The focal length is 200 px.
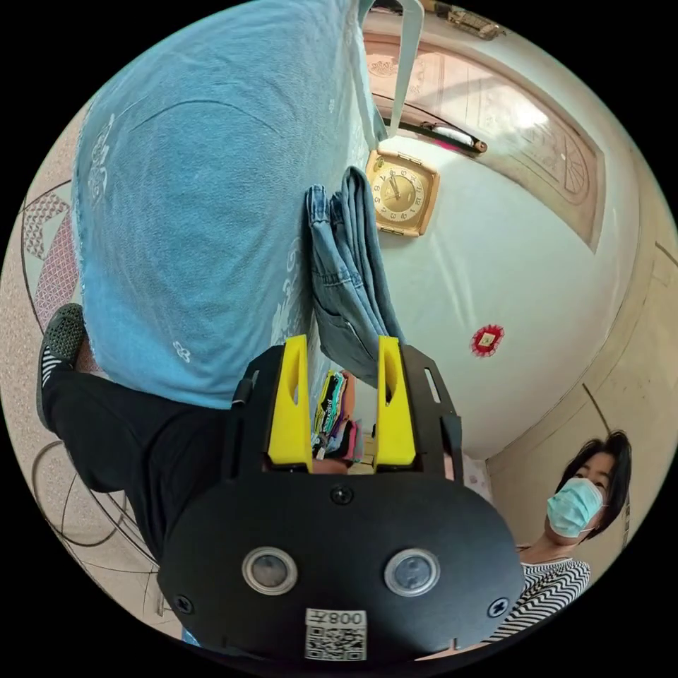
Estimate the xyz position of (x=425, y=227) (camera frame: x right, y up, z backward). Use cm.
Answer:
(51.9, 73.6, -105.1)

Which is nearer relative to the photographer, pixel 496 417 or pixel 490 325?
pixel 490 325

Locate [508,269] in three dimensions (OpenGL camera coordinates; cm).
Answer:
(125.2, 57.7, -112.4)

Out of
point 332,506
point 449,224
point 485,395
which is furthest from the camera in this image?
point 485,395

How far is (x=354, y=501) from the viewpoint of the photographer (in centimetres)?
4.5

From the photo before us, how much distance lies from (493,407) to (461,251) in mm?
1904

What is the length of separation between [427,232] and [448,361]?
113.5 cm

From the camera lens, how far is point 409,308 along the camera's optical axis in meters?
1.450

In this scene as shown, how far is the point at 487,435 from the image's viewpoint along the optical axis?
2262 millimetres

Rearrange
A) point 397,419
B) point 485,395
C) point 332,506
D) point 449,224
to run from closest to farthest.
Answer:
1. point 332,506
2. point 397,419
3. point 449,224
4. point 485,395

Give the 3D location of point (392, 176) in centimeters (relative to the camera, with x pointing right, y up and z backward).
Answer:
(28.0, 94.8, -85.1)

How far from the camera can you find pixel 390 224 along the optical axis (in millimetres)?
1036

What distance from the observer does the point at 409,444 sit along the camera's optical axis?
6.6cm

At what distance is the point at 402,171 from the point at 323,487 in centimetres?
133.5

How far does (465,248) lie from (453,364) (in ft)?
3.397

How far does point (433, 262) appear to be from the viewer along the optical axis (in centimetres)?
122.6

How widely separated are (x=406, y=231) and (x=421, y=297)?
51.2 cm

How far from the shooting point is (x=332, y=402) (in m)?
1.515

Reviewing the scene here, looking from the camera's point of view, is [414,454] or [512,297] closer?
[414,454]

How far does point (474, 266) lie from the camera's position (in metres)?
1.180

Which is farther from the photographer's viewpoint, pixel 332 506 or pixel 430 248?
pixel 430 248

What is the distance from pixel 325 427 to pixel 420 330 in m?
1.117

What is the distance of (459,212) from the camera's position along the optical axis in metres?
0.997
